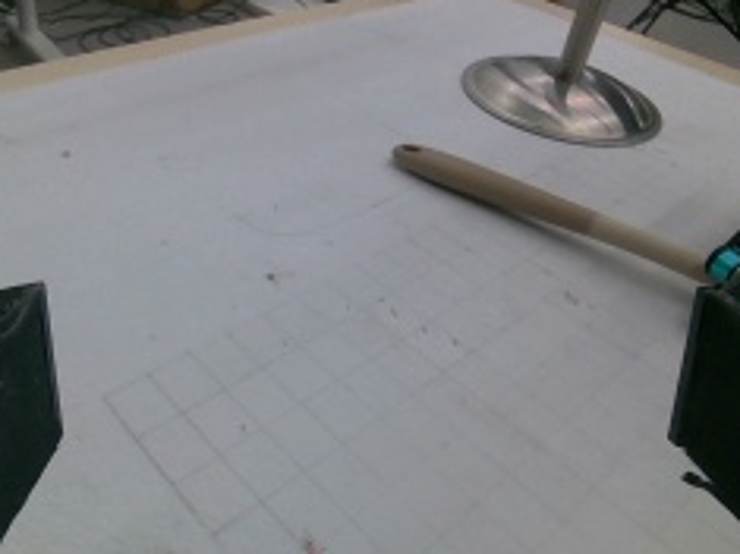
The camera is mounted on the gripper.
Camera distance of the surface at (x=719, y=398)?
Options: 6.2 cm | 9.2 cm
9.2 cm
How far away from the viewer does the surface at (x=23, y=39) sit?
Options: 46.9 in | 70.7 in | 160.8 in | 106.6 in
70.7 in
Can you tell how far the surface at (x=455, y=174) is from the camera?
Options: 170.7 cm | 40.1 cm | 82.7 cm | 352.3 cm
40.1 cm
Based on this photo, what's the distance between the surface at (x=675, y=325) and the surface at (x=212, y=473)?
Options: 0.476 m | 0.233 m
0.233 m
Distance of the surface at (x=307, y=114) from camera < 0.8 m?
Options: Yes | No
Yes
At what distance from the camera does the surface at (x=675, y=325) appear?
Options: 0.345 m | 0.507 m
0.345 m
